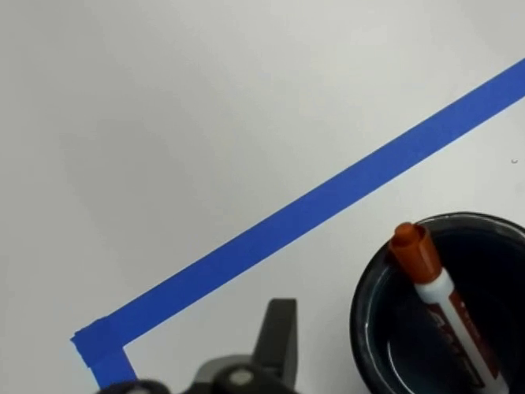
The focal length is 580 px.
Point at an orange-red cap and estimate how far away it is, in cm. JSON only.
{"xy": [411, 246], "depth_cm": 25.0}
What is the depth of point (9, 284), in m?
0.389
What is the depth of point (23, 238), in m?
0.397
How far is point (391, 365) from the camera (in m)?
0.332
